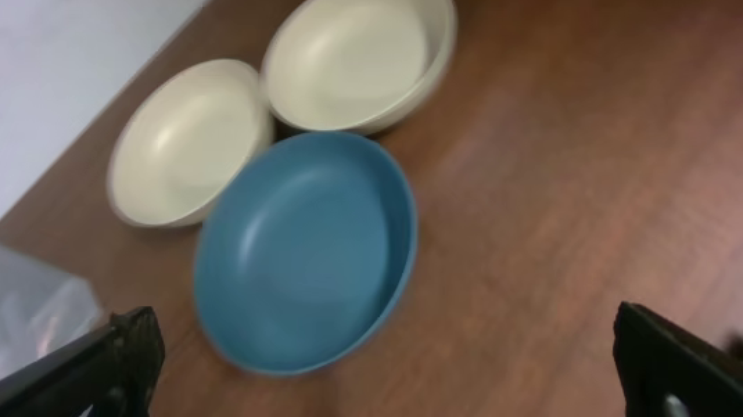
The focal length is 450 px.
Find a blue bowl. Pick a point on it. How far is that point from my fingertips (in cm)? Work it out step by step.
Where the fingertips would meet: pixel (374, 331), depth ~ 9.5 cm
Blue bowl: pixel (307, 244), depth ~ 40.8 cm
Ahead = object depth - fingertip depth = 40.8 - 9.5 = 31.3 cm
Right of the fingertips ~ -6.2 cm
Down from the fingertips ~ 3.6 cm
Straight-line distance = sqrt(ahead**2 + right**2 + down**2) = sqrt(31.3**2 + (-6.2)**2 + 3.6**2) = 32.1 cm
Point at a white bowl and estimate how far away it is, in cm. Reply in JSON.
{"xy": [359, 51], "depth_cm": 49.5}
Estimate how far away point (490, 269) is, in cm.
34.0
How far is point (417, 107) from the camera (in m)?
0.435
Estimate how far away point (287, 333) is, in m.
0.373
